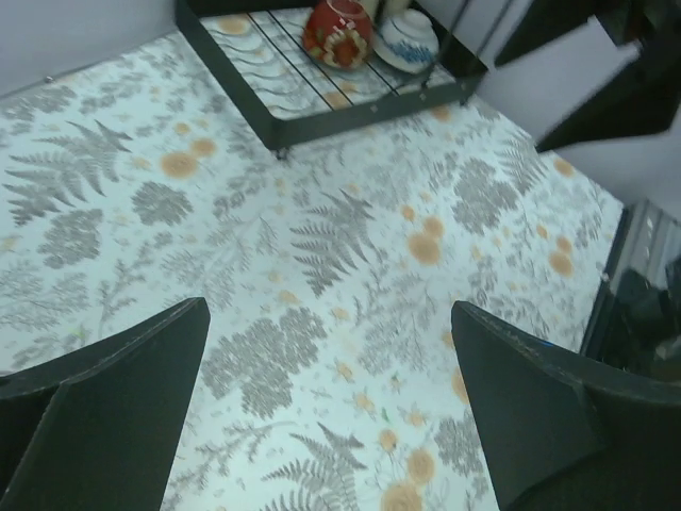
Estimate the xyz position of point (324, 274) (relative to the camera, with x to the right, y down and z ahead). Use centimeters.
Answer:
(-0.9, 1.7, 47.1)

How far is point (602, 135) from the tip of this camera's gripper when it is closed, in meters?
0.250

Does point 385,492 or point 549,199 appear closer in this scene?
point 385,492

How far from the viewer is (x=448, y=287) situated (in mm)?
514

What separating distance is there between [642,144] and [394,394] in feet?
2.002

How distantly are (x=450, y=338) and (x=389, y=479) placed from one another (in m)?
0.169

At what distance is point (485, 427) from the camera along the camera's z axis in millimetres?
117

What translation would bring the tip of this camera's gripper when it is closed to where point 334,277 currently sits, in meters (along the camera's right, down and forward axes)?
(0.004, 0.002, 0.324)

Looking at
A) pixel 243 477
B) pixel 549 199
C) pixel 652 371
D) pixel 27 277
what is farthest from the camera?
pixel 549 199

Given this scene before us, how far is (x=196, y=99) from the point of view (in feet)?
1.777

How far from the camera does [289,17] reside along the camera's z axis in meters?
0.681

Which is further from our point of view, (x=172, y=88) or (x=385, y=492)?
(x=172, y=88)

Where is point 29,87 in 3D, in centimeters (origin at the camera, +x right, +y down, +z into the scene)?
(-34.9, -19.8, 47.5)

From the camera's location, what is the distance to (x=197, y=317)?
0.140 m

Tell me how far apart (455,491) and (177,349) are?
1.229 ft

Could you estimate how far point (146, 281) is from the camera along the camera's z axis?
0.407 m

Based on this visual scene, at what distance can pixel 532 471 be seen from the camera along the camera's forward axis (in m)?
0.090

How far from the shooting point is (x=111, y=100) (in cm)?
50.1

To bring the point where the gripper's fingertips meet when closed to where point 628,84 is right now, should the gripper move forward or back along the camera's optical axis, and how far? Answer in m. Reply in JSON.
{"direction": "forward", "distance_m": 0.095}

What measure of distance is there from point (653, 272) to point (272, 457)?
0.647 meters

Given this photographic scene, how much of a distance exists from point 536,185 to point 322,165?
36.1 cm

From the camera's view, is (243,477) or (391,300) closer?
(243,477)

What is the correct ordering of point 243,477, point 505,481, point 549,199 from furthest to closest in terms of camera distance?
1. point 549,199
2. point 243,477
3. point 505,481

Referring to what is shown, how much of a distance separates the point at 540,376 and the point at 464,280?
1.503 ft

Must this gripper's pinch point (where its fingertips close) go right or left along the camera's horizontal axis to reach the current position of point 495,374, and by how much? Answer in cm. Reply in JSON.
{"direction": "right", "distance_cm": 4.4}

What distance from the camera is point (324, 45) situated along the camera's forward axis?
2.018 feet

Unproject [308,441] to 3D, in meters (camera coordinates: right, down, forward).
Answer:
(-0.022, 0.166, 0.380)
